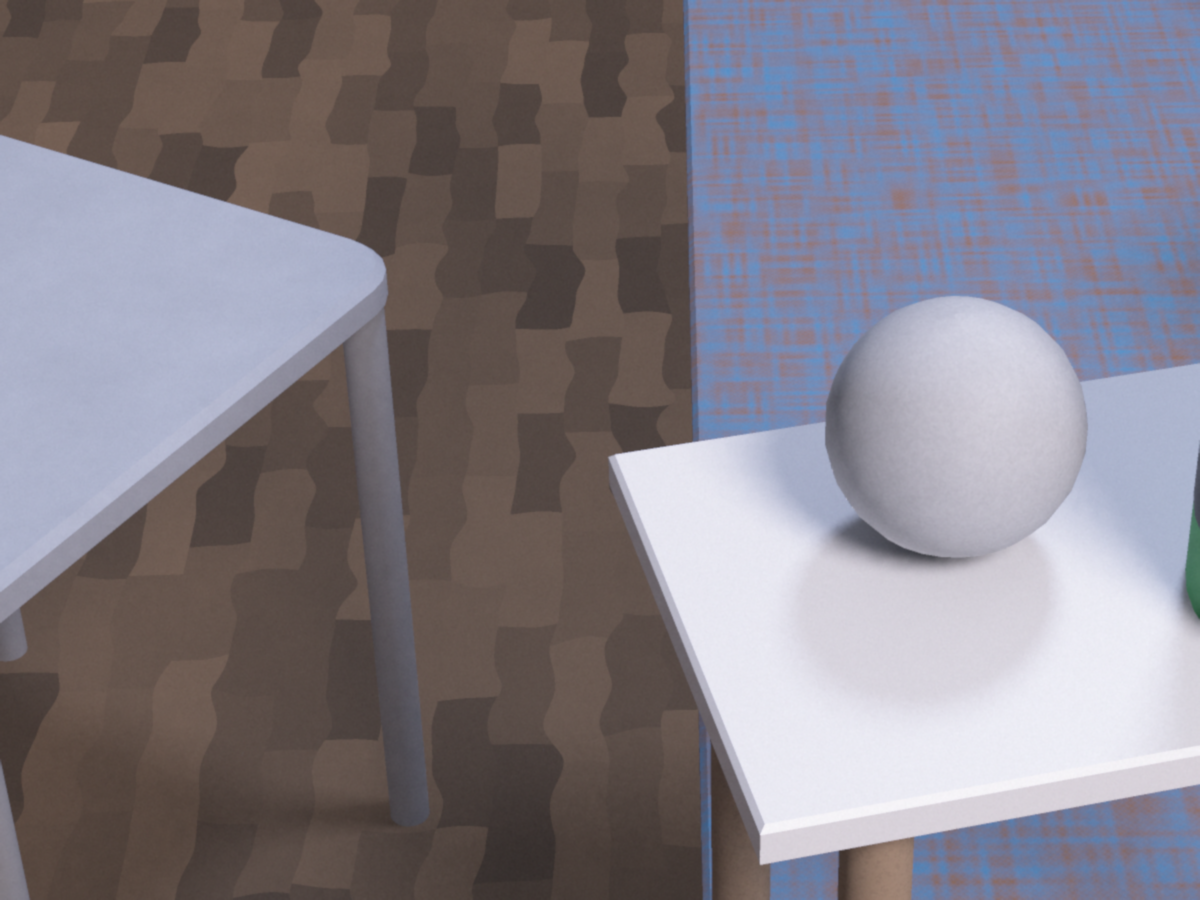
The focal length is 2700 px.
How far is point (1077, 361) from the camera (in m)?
0.93
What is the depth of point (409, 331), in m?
2.47
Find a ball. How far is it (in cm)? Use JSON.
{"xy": [956, 427], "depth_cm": 42.2}
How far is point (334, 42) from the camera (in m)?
2.96
